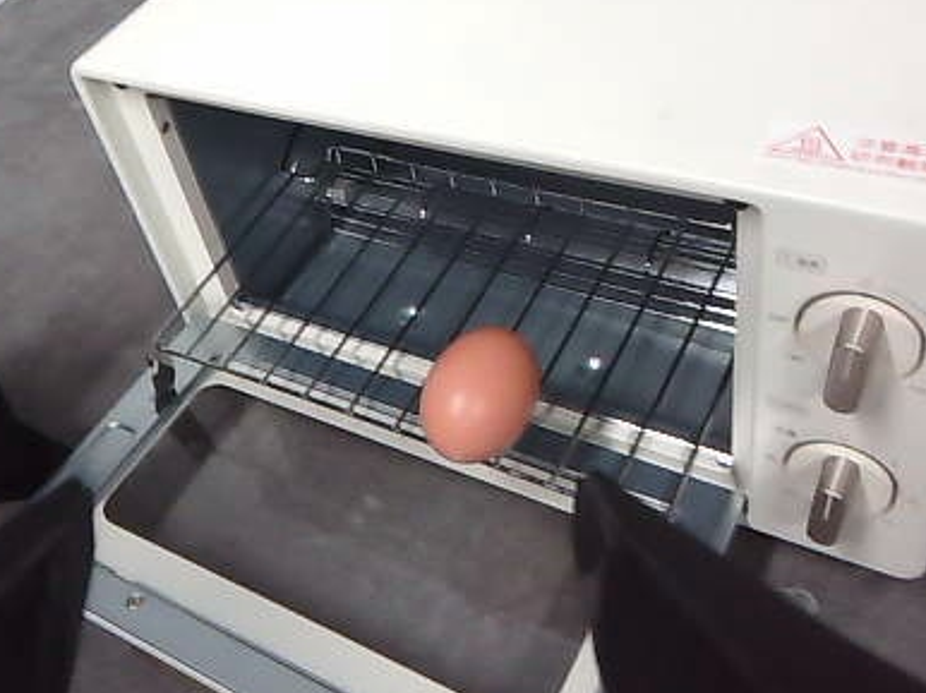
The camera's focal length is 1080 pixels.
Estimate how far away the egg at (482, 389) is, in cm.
45.2
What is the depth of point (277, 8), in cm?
46.8
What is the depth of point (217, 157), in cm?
53.5
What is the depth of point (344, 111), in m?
0.401
